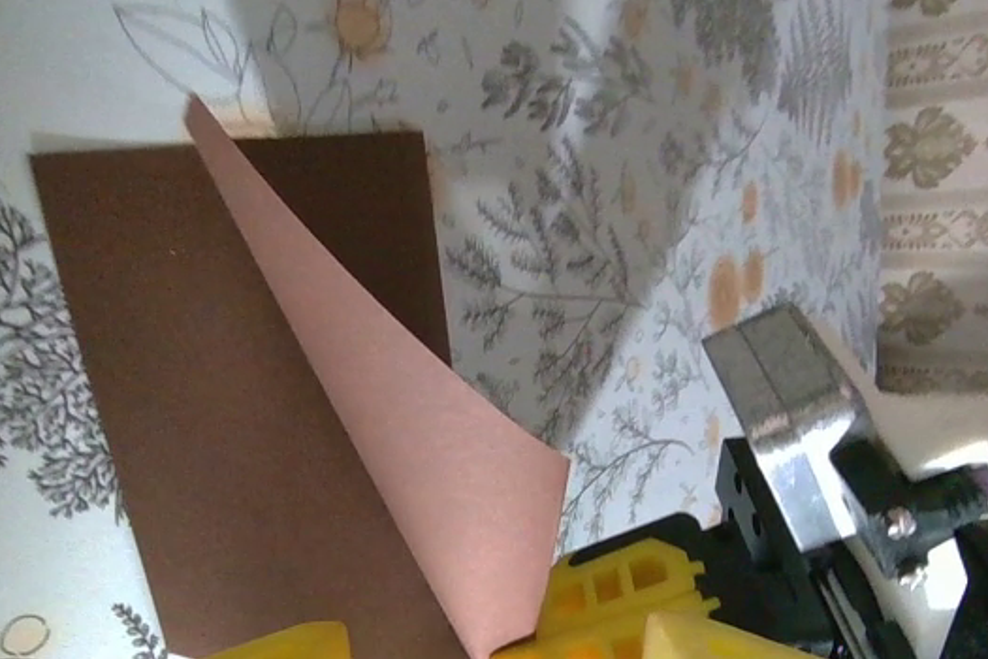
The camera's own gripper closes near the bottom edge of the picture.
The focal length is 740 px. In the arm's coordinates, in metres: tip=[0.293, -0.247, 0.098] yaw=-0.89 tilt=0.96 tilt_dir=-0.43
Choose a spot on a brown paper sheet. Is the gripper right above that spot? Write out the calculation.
Brown paper sheet: at (266, 533)
Going straight down, the gripper lands at: (168, 542)
Offset right in the picture ≈ 0.022 m
Offset up in the picture ≈ -0.003 m
Picture right, in the arm's axes = (cos(yaw), sin(yaw)) = (cos(-0.89), sin(-0.89)) = (0.629, -0.777)
Picture up, in the arm's axes = (-sin(yaw), cos(yaw)) = (0.777, 0.629)
Move = offset right × picture right + offset up × picture up = 0.022 × (0.629, -0.777) + (-0.003) × (0.777, 0.629) = (0.012, -0.019) m
Target = tip + move = (0.293, -0.247) + (0.012, -0.019) = (0.305, -0.266) m
Length of the move = √(0.012² + (-0.019)²) = 0.022 m
Lined up (within 0.02 m)? 0.022 ≥ 0.02, so no
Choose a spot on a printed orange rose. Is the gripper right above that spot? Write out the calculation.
Printed orange rose: at (362, 6)
Going straight down, the gripper lands at: (168, 542)
Offset right in the picture ≈ 0.052 m
Offset up in the picture ≈ 0.118 m
Picture right, in the arm's axes = (cos(yaw), sin(yaw)) = (cos(-0.89), sin(-0.89)) = (0.629, -0.777)
Picture up, in the arm's axes = (-sin(yaw), cos(yaw)) = (0.777, 0.629)
Move = offset right × picture right + offset up × picture up = 0.052 × (0.629, -0.777) + 0.118 × (0.777, 0.629) = (0.124, 0.034) m
Target = tip + move = (0.293, -0.247) + (0.124, 0.034) = (0.417, -0.213) m
Length of the move = √(0.124² + 0.034²) = 0.129 m
Lined up (within 0.02 m)? 0.129 ≥ 0.02, so no
